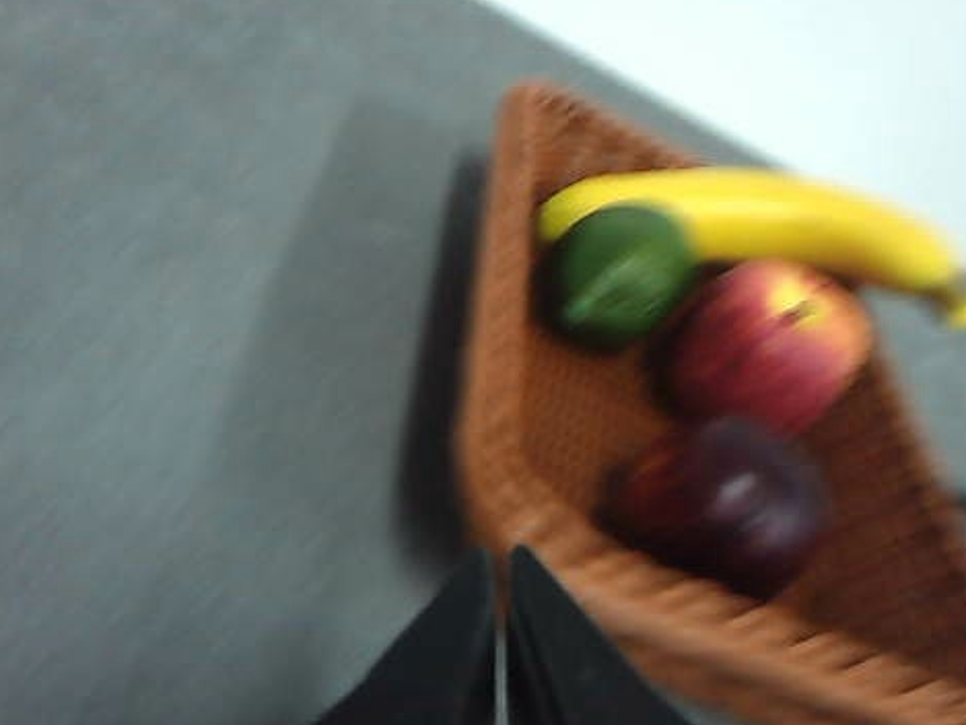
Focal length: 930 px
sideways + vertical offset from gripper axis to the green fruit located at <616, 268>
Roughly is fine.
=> To line the gripper up with the green fruit located at <616, 268> in its own frame, it should move 4 centimetres right and 3 centimetres down.
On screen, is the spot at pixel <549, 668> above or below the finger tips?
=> The spot at pixel <549, 668> appears below the finger tips in the photo.
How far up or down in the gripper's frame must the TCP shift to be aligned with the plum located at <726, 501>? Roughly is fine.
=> The up/down offset of the plum located at <726, 501> from the tool axis, in the gripper frame, is 7 centimetres down.
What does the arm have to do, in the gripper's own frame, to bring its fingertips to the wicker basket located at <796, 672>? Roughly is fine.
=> Move the gripper 7 centimetres right, 9 centimetres down and 9 centimetres forward.
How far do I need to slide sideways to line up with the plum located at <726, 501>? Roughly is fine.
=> Probably 7 centimetres right.
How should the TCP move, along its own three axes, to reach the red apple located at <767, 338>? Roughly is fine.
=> Using the gripper's own axes, the move from the fingertips to the red apple located at <767, 338> is 10 centimetres right, 5 centimetres down and 22 centimetres forward.
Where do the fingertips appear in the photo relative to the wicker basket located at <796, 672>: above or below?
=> In the photo, the fingertips are above the wicker basket located at <796, 672>.
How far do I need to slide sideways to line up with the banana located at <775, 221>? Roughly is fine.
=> Probably 12 centimetres right.
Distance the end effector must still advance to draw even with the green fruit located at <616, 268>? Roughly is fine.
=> About 25 centimetres along the axis.
